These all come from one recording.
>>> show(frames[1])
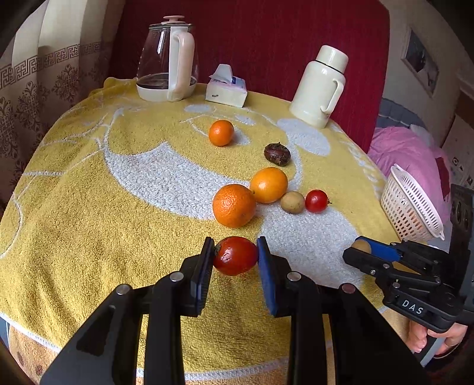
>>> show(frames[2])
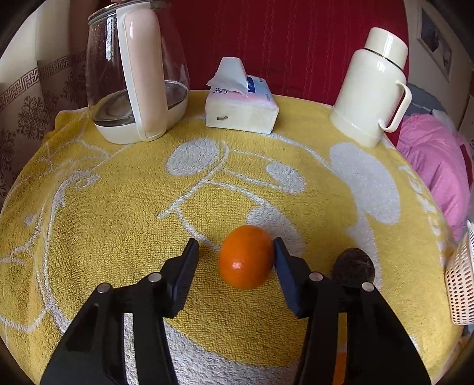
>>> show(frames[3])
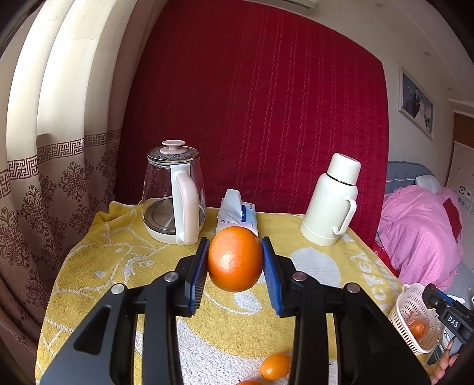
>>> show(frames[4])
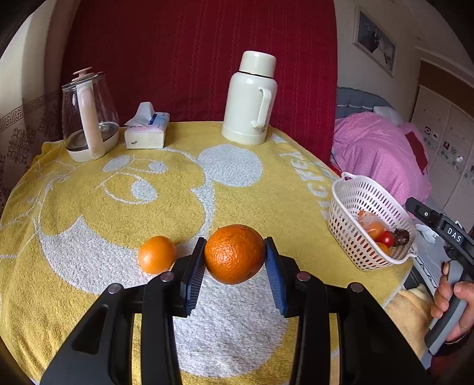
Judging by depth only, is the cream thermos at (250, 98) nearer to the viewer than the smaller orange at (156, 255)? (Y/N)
N

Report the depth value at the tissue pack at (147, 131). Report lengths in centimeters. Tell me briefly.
Somewhere near 34.4 centimeters.

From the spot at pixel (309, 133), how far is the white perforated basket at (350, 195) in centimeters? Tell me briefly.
Around 92.2 centimeters.

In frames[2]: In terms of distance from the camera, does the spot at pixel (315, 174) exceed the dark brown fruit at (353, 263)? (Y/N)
Y

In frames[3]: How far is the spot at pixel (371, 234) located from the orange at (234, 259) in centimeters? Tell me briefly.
approx 140.4 centimeters

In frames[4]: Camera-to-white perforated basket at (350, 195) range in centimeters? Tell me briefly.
Close to 28.8 centimeters.

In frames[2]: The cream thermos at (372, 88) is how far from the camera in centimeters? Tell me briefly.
Depth: 20.3 centimeters.

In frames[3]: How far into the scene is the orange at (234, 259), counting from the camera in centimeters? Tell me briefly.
Maybe 9.6 centimeters.

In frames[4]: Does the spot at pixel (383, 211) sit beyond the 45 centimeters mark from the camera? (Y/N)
N

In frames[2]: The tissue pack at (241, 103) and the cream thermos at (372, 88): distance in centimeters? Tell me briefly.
Roughly 23.9 centimeters.

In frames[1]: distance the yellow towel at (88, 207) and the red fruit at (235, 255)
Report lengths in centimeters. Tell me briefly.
Estimated: 15.4 centimeters.

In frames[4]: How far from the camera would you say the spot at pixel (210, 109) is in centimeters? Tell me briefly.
Looks like 85.0 centimeters.

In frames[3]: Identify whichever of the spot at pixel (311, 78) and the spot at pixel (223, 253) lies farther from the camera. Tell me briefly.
The spot at pixel (311, 78), by depth.

